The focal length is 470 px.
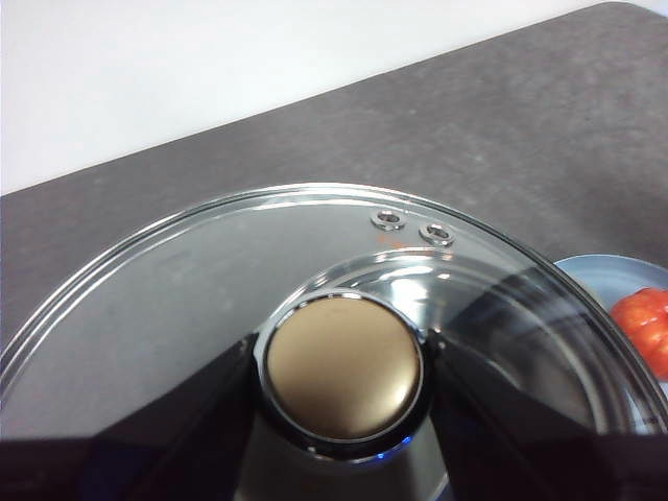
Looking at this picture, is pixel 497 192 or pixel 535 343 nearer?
pixel 535 343

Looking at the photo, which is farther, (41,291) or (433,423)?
(41,291)

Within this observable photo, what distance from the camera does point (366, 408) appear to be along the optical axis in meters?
0.102

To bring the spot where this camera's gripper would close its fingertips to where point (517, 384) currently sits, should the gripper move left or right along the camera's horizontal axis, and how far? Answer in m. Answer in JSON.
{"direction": "right", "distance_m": 0.056}

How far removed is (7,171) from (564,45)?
95.2 centimetres

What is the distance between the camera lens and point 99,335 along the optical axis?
0.154 m

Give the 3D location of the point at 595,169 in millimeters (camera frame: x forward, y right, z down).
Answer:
(643, 342, -110)

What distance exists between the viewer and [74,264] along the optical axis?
22.83 inches

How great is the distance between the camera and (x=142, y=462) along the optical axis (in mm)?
66

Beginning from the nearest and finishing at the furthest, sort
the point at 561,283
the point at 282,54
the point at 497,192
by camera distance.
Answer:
the point at 561,283, the point at 497,192, the point at 282,54

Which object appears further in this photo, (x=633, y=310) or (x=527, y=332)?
(x=633, y=310)

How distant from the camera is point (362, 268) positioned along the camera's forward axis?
0.172 meters

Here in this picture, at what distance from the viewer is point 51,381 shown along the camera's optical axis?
0.145 meters

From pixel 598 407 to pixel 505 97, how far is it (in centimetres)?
72.7

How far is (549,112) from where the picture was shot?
2.447 feet

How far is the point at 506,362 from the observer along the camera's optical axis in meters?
0.156

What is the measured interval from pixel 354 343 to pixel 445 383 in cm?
2.2

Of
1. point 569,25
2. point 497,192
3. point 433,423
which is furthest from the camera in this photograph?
point 569,25

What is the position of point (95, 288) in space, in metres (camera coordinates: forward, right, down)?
(0.165, -0.085, 0.013)

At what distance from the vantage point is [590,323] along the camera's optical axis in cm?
16.8

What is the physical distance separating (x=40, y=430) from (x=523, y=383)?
14.5cm

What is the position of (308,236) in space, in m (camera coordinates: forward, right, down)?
(0.184, -0.013, -0.006)

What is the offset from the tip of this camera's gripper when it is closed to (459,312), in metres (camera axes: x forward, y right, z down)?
(0.032, 0.041, -0.006)

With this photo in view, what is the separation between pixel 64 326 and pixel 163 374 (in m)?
0.040

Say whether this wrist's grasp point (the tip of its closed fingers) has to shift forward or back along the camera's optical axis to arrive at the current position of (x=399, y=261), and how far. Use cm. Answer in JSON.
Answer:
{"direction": "forward", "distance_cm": 4.2}

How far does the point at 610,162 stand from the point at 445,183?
0.748 ft

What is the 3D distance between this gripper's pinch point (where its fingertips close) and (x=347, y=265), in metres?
0.046
